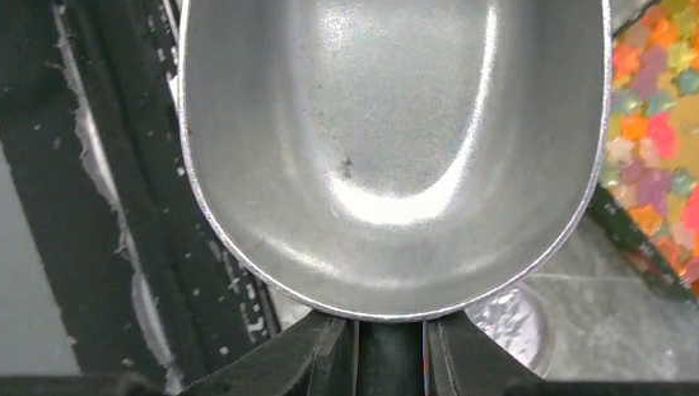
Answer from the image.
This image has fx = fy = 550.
* **lens-to-point at (13, 273) distance:** 36.4 centimetres
* **3D distance between the point at (13, 273) and the point at (637, 91):** 42.2 centimetres
* **closer: the point at (637, 91) or the point at (280, 213):** the point at (280, 213)
* **the point at (32, 287) farther than the point at (405, 168) by:** 22.8 centimetres
* **camera-to-point at (502, 131) distance:** 12.7 centimetres
* **the point at (282, 22) camera distance:** 13.0 centimetres
* **the point at (502, 131) → the point at (282, 22) length:** 5.6 centimetres
